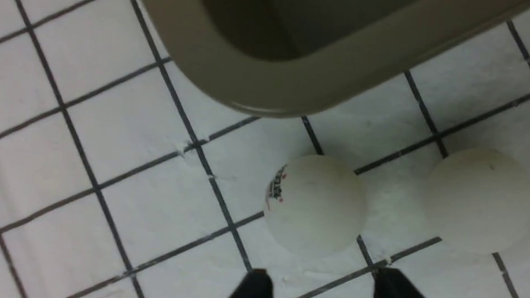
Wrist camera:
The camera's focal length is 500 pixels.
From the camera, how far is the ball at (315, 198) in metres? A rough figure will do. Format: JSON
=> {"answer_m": 0.19}
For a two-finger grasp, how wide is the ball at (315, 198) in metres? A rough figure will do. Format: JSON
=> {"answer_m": 0.04}
